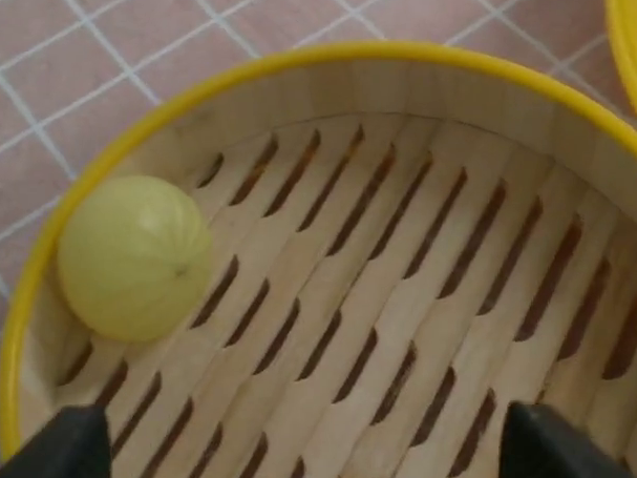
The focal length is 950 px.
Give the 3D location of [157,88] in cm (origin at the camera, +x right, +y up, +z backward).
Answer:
(-7.0, 6.5, -40.8)

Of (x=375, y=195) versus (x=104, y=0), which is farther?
(x=104, y=0)

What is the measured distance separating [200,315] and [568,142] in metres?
0.140

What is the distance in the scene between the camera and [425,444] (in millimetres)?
302

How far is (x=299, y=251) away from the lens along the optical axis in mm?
338

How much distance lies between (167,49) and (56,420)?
1.085ft

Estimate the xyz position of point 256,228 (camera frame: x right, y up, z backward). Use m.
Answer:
(-0.023, 0.004, -0.343)

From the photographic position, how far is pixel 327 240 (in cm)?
34.0

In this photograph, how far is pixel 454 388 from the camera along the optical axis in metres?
0.310

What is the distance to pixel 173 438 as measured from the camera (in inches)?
12.21

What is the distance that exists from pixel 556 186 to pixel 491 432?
0.091 metres

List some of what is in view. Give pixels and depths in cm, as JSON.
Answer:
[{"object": "pale yellow bun", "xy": [134, 257], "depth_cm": 29.6}]

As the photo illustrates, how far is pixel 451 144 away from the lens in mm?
350

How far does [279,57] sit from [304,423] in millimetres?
129

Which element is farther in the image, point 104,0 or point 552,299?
point 104,0

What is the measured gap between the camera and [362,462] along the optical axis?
30.0 cm

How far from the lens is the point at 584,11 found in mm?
416

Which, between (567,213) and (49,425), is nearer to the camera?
(49,425)
